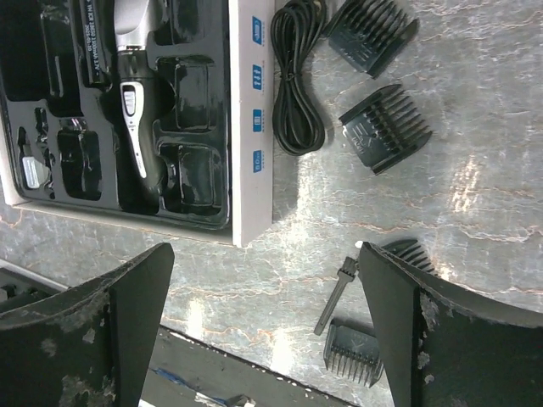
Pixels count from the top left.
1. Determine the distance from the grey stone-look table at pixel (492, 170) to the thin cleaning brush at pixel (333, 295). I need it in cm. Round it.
15 centimeters
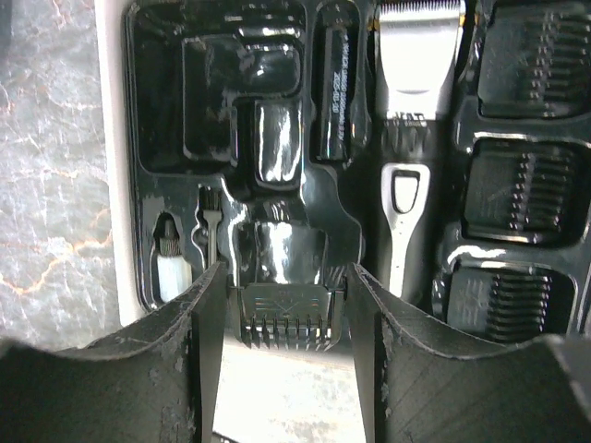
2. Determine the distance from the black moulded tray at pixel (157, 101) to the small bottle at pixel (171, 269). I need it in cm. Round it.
11 centimeters
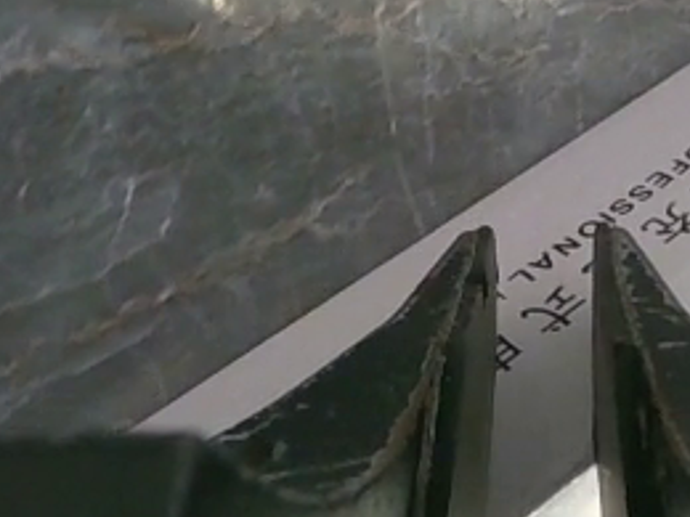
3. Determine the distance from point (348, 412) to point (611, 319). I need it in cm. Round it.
3 centimeters
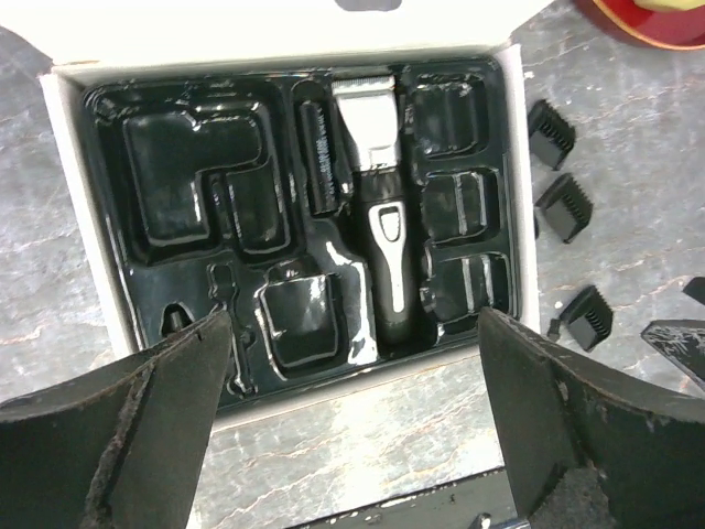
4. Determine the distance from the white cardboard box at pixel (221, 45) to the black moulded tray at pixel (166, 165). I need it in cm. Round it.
7 centimeters
